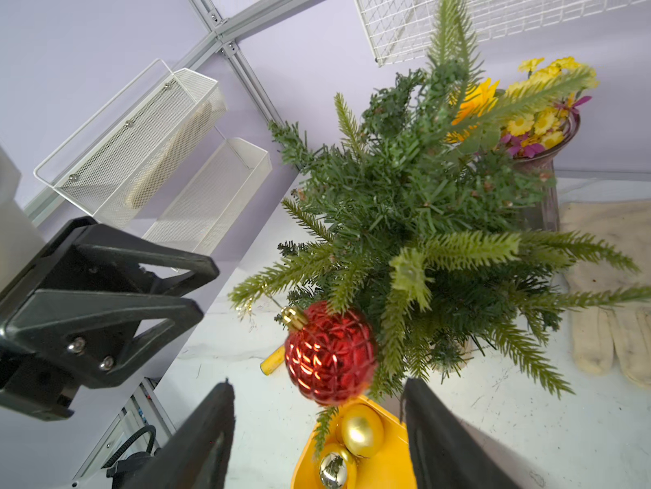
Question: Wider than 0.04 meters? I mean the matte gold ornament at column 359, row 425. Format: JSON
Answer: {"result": true}

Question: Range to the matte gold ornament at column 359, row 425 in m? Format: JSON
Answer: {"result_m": 0.369}

